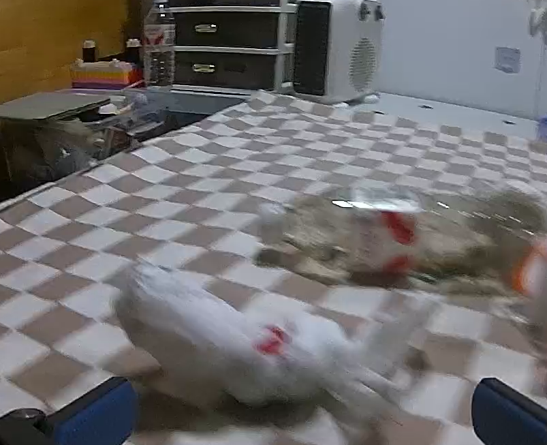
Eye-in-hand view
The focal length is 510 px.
Prompt: Between the white heater @ (336, 46) and the spot at (422, 390), how far is it in inches? Reply in plain English.
Response: Estimated: 29.8 in.

Prompt: How far does the camera sit from the spot at (509, 206) in inches? Reply in plain English.
Response: 15.3 in.

Prompt: Which of these two is further from the camera: the crumpled white wrapper @ (238, 346), the checkered tablecloth @ (142, 217)? Reply in plain English.
Response: The checkered tablecloth sits farther back.

